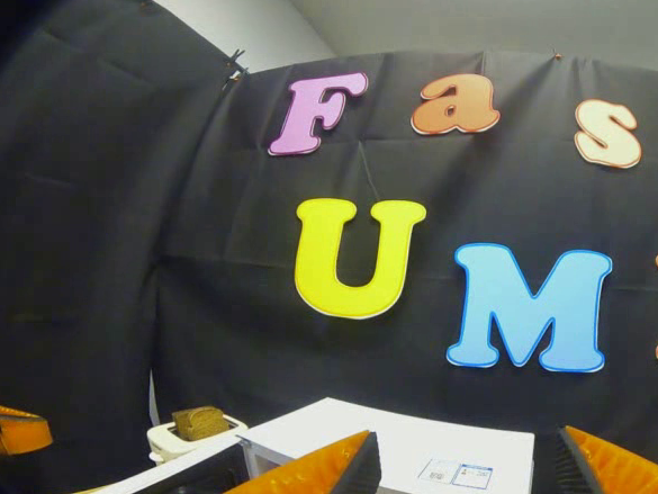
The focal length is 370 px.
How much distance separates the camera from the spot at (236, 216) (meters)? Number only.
1.057

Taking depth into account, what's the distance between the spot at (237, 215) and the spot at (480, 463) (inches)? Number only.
36.9

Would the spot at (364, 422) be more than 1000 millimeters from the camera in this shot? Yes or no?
no

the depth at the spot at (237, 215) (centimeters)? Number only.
105.8

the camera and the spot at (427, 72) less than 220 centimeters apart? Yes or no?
yes

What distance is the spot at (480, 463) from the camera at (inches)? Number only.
14.5

